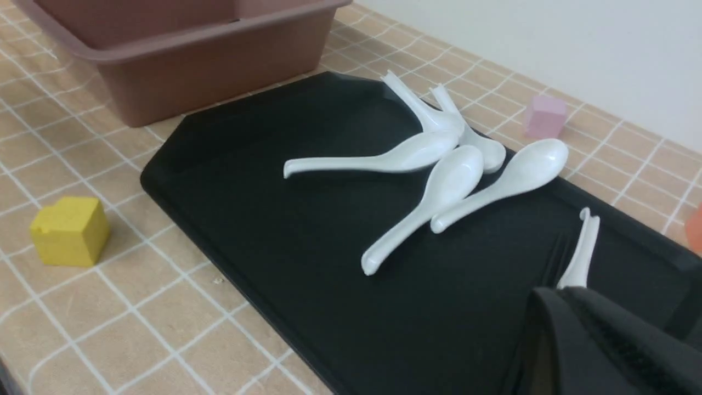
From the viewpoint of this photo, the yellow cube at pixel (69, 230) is 32 cm away.
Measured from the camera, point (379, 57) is 62 cm away.
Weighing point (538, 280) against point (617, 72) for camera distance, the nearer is point (538, 280).
